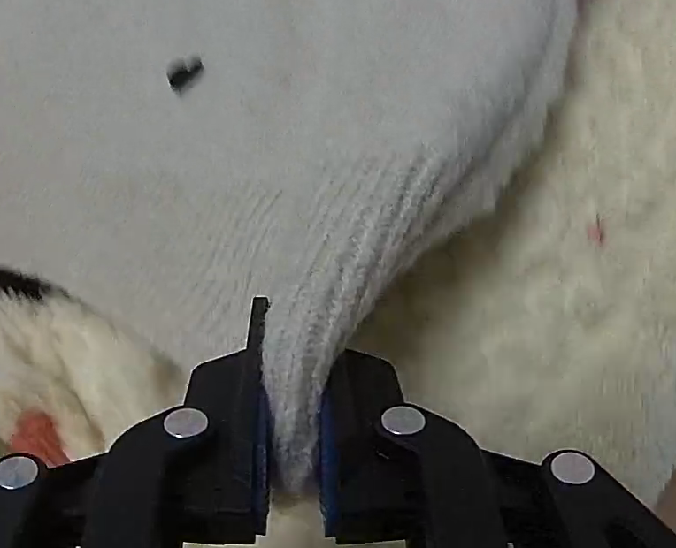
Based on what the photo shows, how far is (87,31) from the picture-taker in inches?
9.44

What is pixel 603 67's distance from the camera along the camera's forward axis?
0.162 meters

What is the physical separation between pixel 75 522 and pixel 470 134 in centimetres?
11.6

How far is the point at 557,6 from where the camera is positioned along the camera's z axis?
0.146m

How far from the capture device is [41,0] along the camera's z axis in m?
0.261

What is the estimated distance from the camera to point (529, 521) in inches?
2.76

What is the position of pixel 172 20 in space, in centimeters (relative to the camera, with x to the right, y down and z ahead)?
(-7.4, -11.3, 22.0)

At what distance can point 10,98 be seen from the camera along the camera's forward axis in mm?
248

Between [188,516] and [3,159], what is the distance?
0.241m

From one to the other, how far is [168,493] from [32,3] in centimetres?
31.6

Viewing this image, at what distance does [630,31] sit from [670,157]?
0.164 ft

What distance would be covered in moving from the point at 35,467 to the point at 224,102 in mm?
159

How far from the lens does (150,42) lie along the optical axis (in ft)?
0.726

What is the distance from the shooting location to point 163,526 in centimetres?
6.2

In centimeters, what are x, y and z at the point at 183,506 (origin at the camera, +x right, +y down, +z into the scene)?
(-2.1, 3.4, 7.1)

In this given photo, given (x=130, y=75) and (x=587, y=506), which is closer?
(x=587, y=506)

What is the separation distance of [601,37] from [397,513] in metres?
0.169

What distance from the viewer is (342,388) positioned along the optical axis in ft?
0.298

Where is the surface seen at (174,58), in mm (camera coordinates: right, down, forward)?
(-69, -91, 213)
